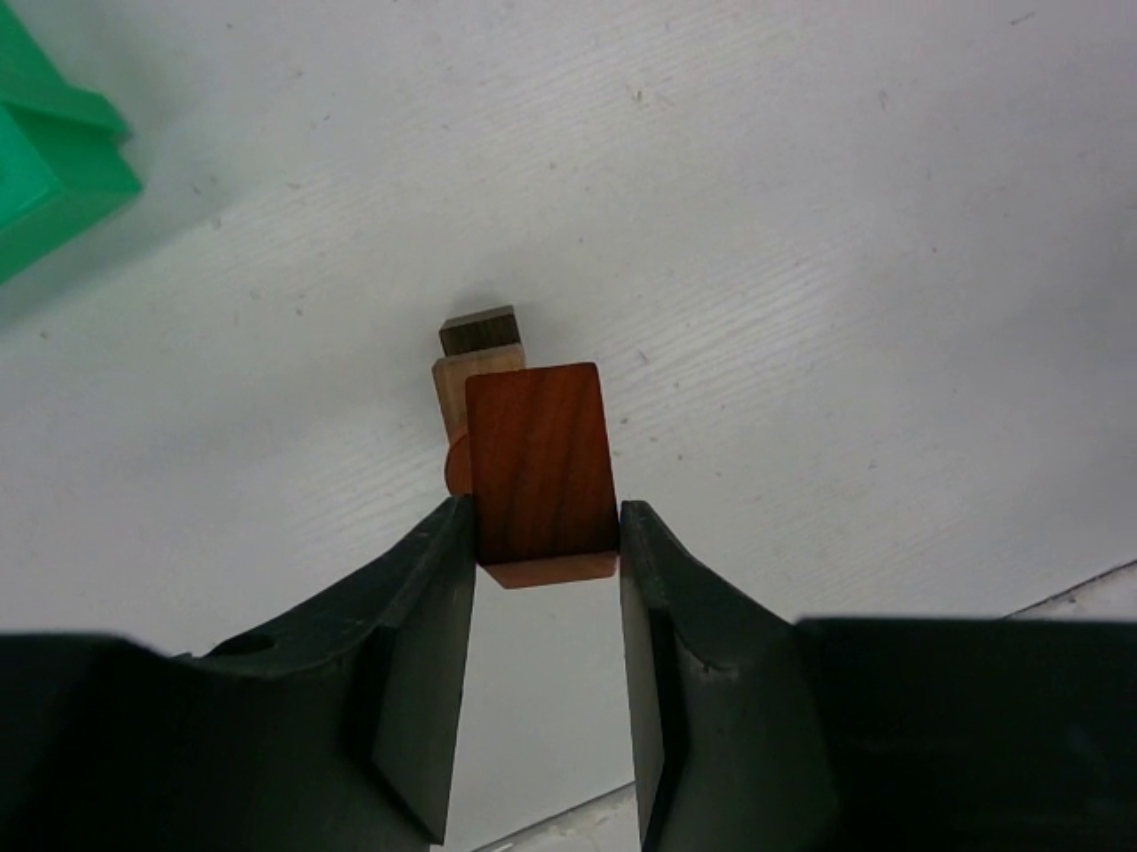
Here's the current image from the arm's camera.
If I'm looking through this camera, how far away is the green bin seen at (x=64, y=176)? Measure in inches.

The green bin seen at (x=64, y=176) sits about 8.2 inches away.

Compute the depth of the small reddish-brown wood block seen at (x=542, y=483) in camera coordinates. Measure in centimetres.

Somewhere near 14.7 centimetres.

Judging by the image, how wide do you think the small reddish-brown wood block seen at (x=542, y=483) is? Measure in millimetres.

About 30 millimetres across.

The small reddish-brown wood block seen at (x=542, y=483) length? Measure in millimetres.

About 48 millimetres.

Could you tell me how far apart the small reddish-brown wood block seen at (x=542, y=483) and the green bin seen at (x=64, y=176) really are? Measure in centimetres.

Roughly 18.3 centimetres.

